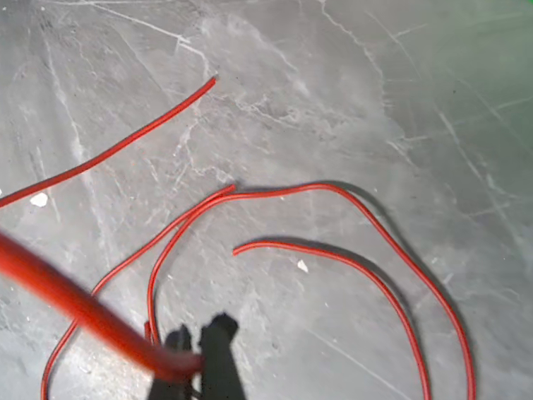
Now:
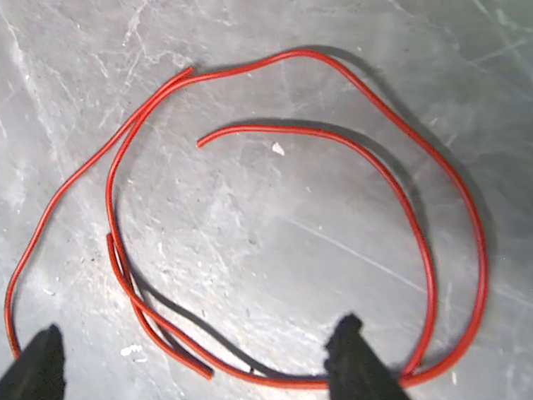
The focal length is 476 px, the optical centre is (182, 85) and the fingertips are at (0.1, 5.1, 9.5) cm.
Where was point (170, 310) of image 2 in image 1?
out of view
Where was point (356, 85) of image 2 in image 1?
[371, 220]
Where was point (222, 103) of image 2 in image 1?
[256, 219]
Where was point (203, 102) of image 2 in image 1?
[240, 215]
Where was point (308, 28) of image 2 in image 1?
[333, 166]
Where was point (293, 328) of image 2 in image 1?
out of view
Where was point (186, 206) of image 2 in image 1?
[218, 305]
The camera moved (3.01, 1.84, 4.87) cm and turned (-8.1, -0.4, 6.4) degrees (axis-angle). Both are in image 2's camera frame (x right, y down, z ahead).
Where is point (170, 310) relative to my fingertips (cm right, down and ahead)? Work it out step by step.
In image 1: out of view, so can't triangulate
Depth ≈ 21.9 cm
Right of the camera ≈ -0.5 cm
Down from the camera ≈ 9.7 cm
Offset = (right, down, depth) - fingertips = (-0.5, 9.7, 21.9) - (0.1, 5.1, 9.5) = (-0.6, 4.6, 12.4) cm
Between the fingers? no
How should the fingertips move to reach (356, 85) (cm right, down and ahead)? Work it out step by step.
In image 1: (371, 220)
Lens distortion: small, but non-square pixels can throw off triangulation
Depth ≈ 19.4 cm
Right of the camera = (x - centre x) · depth / focal length = (356 - 182) · 19.4 / 476 = 7.1 cm
Down from the camera = (y - centre y) · depth / focal length = (85 - 85) · 19.4 / 476 = 0.0 cm
Offset = (right, down, depth) - fingertips = (7.1, 0.0, 19.4) - (0.1, 5.1, 9.5) = (7.0, -5.1, 9.9) cm
Between the fingers? no
